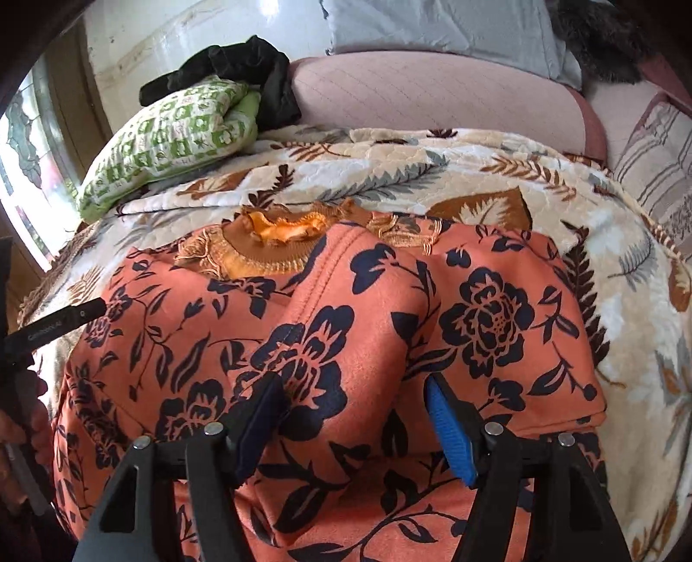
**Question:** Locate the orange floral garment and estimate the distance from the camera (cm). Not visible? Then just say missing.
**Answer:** <346, 346>, 10.9 cm

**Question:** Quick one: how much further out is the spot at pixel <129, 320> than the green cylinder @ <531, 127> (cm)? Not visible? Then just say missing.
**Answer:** missing

